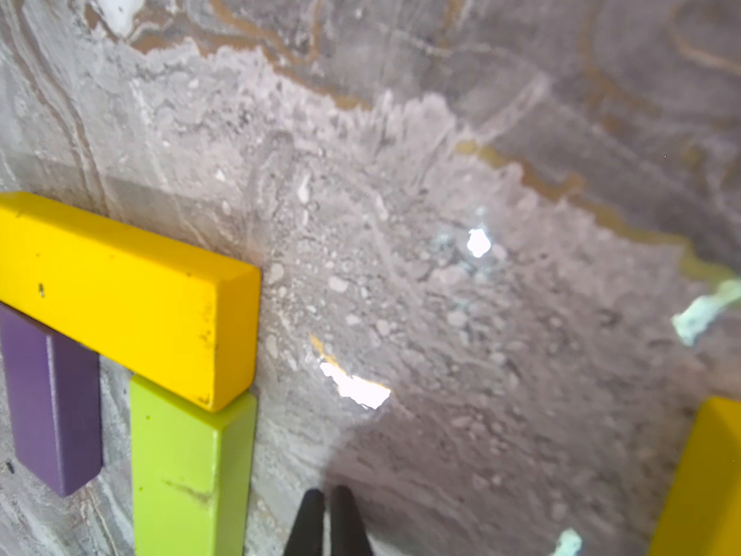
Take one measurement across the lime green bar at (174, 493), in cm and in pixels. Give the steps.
Actual span ≈ 3.3 cm
Opposite edges: (133, 489), (247, 501)
Span in the image = √((247 - 133)² + (501 - 489)²) = 115 px
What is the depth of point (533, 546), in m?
0.08
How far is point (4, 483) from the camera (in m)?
0.20
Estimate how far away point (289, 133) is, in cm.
7.9
